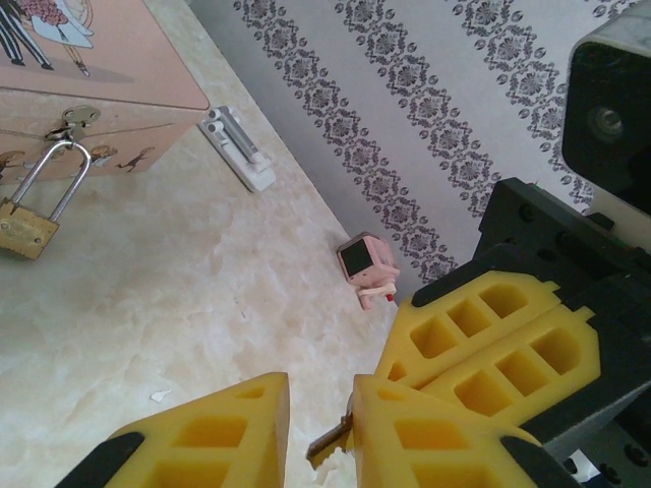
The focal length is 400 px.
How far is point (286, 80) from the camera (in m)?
0.68
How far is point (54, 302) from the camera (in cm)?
23.6
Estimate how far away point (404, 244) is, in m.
0.70
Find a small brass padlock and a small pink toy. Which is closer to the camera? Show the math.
Small brass padlock: pixel (25, 231), depth: about 22.5 cm
Small pink toy: pixel (367, 261), depth: about 54.3 cm
Compare the depths: 22.5 < 54.3
Closer to the camera: small brass padlock
